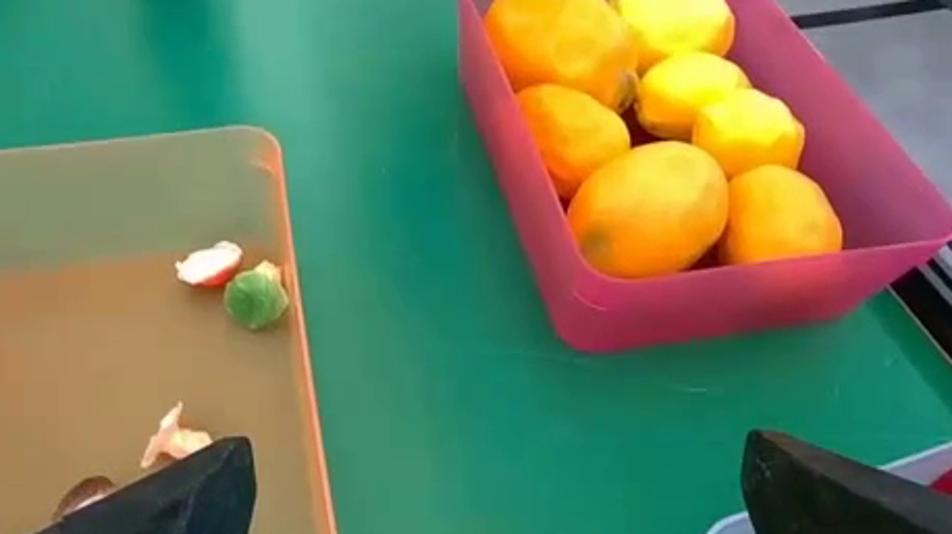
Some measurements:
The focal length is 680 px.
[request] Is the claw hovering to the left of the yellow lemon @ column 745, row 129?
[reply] Yes.
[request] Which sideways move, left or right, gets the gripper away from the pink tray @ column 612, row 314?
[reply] left
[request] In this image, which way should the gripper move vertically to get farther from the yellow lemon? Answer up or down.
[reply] down
